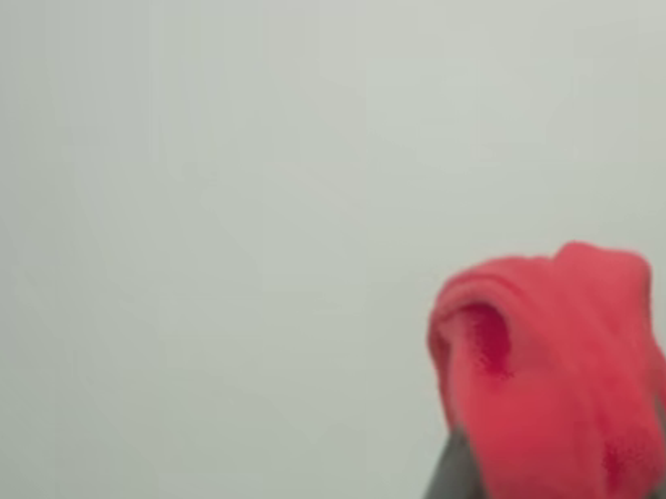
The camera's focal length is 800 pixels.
- What's the camera depth reading for the spot at (201, 52)? I need it in millimetres. Leave out the unit.
= 592
- In this picture, how far from the camera is the spot at (315, 237)? I need it in millimetres. Leave out the unit.
= 646
- camera to the spot at (167, 298) distance pls
I need it in millimetres. Leave out the unit.
= 644
- distance from camera to the spot at (98, 42)? I need it in millimetres. Leave out the unit.
= 582
- How far from the camera would you say the spot at (174, 410) is? I need it in millimetres. Leave out the unit.
= 671
- Say how far the spot at (315, 237) is from the spot at (167, 298). I need it in millimetres. Leave out the unit.
= 113
- How far is the spot at (376, 379) from me, looking through this camera? I need it in millimetres. Leave out the unit.
= 691
